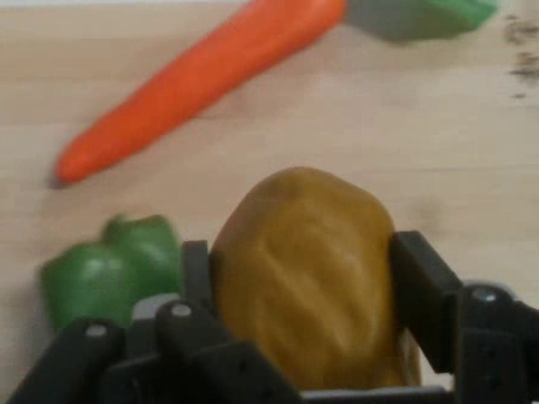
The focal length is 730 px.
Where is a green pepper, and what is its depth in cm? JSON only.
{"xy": [100, 277], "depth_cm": 31.6}
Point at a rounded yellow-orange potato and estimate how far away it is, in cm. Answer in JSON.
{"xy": [302, 275], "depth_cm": 16.5}
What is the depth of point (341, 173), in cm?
38.7
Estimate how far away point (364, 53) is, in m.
0.409
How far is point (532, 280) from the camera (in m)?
0.376
